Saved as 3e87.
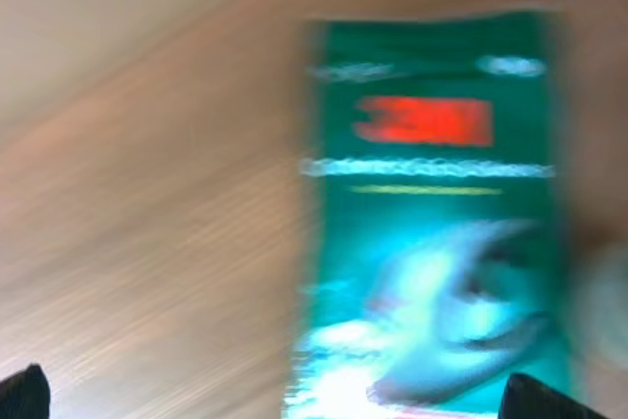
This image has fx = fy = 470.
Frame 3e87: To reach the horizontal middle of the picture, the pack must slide left.
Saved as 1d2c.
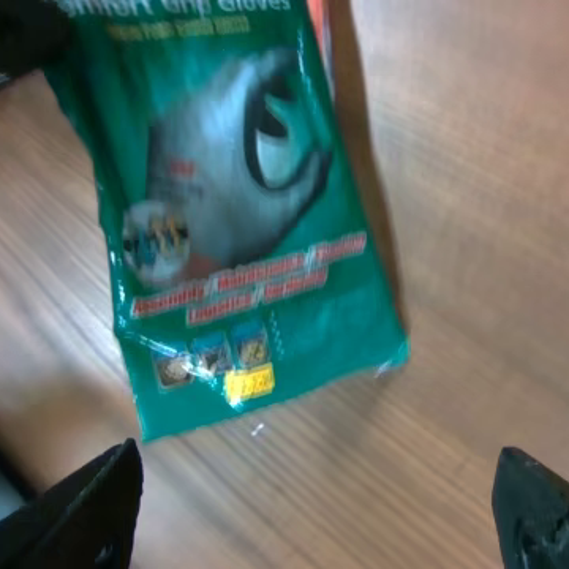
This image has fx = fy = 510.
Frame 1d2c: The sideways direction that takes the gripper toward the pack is left.
